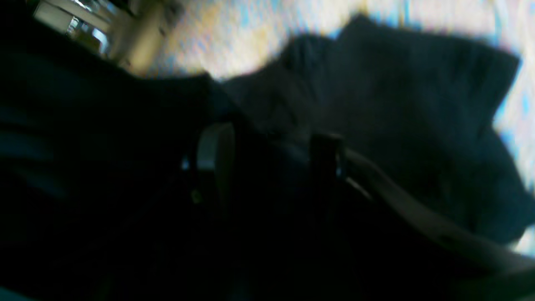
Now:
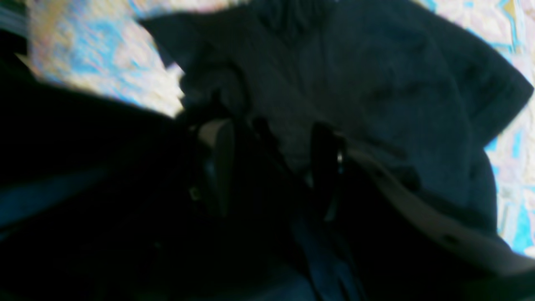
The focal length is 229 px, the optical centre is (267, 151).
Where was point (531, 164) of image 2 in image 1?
out of view
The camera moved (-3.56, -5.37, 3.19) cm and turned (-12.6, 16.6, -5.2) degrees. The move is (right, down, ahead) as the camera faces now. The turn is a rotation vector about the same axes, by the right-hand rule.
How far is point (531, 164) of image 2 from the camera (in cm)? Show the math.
Same point in image 1: out of view, so can't triangulate
Depth ≈ 14.4 cm
